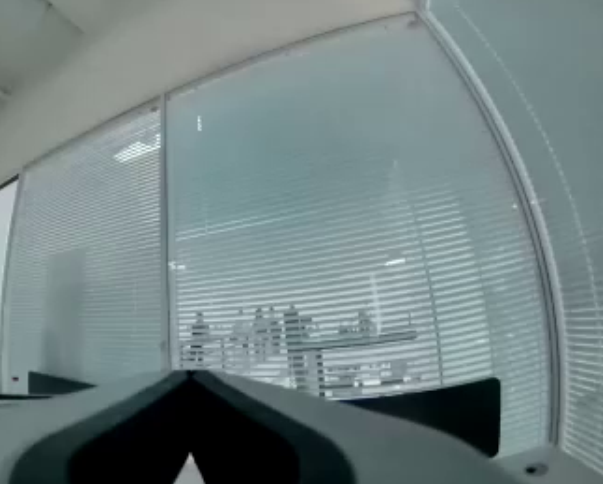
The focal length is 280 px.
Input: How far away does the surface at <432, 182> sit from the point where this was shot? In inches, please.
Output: The surface at <432, 182> sits about 34.2 in away.
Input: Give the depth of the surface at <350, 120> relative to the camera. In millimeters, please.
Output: I'd say 960 mm.
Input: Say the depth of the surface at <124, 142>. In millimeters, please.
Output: Close to 1099 mm.
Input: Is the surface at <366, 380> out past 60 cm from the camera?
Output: yes
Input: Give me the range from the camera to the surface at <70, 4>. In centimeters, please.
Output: 125.8 cm, roughly.
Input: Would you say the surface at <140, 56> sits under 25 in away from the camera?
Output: no
